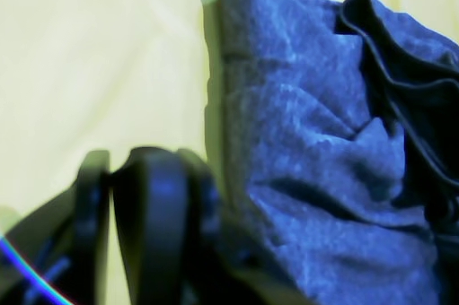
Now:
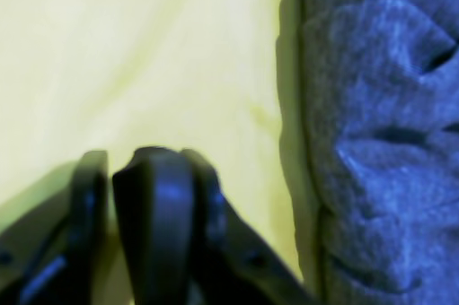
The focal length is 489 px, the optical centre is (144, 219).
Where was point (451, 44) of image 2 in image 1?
[336, 120]
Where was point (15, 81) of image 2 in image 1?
[9, 132]
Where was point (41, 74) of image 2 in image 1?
[28, 128]
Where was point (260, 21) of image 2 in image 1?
[192, 94]
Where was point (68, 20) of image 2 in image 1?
[49, 89]
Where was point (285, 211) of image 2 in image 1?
hidden
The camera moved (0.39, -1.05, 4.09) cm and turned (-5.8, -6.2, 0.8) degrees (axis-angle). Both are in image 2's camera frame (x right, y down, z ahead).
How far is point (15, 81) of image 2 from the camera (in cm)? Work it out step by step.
Same point in image 1: (9, 132)
Lens distortion: small
Corrected for the turn = (9, 132) rotated by (5.8, 6.2, -0.8) degrees = (61, 84)
Shift in x = 61 - 15 = 46 px
Pixels from centre = 61 - 144 = -83 px
Depth = (focal length × move right - pixels from centre × move ahead) / shift = (489 × 0.39 - (-83) × 4.09) / 46 = (190.71 - (-339.47)) / 46 = 530.18 / 46 = 11.5 cm
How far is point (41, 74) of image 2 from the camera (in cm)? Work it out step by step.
Same point in image 1: (28, 128)
Lens distortion: small
Corrected for the turn = (28, 128) rotated by (5.8, 6.2, -0.8) degrees = (79, 79)
Shift in x = 79 - 41 = 38 px
Pixels from centre = 79 - 144 = -65 px
Depth = (focal length × move right - pixels from centre × move ahead) / shift = (489 × 0.39 - (-65) × 4.09) / 38 = (190.71 - (-265.85)) / 38 = 456.56 / 38 = 12.0 cm
